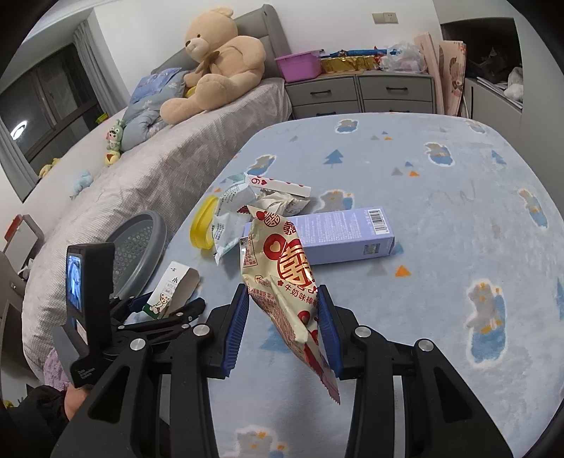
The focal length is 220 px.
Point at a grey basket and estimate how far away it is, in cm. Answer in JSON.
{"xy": [140, 239], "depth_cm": 44.8}
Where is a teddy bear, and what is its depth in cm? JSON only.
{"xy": [230, 69], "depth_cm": 101.0}
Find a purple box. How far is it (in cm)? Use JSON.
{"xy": [359, 233], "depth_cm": 19.6}
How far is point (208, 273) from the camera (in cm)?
26.5
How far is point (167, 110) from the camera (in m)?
0.96
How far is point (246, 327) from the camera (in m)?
0.20
